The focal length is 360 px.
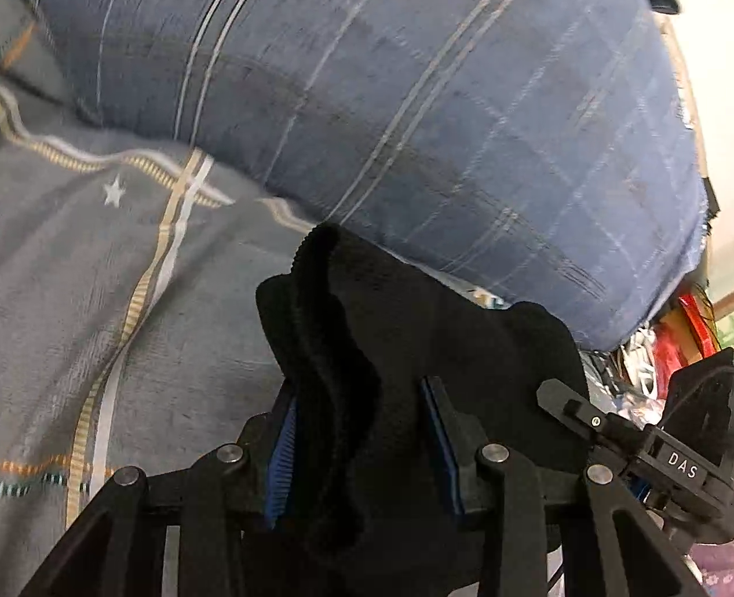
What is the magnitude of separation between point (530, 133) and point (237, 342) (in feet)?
0.986

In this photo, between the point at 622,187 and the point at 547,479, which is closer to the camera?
the point at 547,479

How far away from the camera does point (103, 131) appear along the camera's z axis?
188 millimetres

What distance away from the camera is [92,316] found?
0.136 m

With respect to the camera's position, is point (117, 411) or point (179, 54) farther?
point (179, 54)

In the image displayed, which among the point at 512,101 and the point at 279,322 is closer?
the point at 279,322

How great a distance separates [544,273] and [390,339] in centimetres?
38.4

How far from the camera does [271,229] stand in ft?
0.818

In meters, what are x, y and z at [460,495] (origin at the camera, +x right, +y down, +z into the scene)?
(0.021, 0.044, 0.069)

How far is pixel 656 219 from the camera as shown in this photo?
432mm

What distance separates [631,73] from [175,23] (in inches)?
17.18

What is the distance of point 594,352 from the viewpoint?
69.5cm

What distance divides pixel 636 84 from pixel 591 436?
38.5 cm

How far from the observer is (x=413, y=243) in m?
0.356

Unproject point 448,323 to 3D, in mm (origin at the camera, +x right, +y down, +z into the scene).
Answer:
(35, 11, 149)

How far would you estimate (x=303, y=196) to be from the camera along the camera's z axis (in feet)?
0.951

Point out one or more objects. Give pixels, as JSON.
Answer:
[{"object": "grey bedspread", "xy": [16, 309]}]

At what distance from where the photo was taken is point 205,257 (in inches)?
7.81
